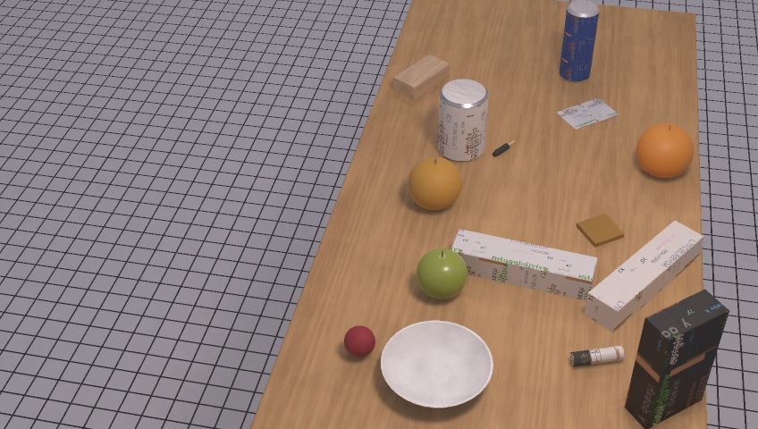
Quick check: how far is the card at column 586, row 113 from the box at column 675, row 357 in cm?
63 centimetres
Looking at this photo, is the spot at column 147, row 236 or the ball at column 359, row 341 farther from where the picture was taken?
the spot at column 147, row 236
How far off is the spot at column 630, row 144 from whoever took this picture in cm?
161 centimetres
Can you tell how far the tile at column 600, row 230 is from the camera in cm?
145 centimetres
